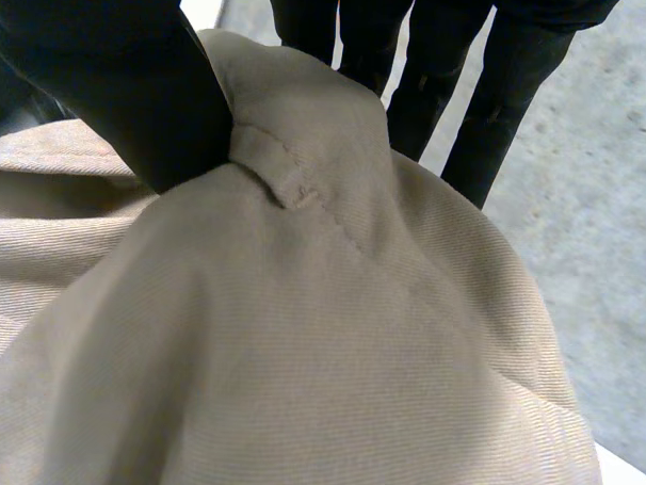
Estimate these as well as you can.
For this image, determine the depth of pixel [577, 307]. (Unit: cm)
59
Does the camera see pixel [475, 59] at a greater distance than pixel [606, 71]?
yes
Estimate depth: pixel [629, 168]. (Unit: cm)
54
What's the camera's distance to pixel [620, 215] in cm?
55
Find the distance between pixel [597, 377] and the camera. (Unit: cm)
59
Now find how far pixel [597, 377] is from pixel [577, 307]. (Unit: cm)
10
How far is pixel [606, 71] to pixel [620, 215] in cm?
19
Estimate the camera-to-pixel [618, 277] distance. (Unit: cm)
56
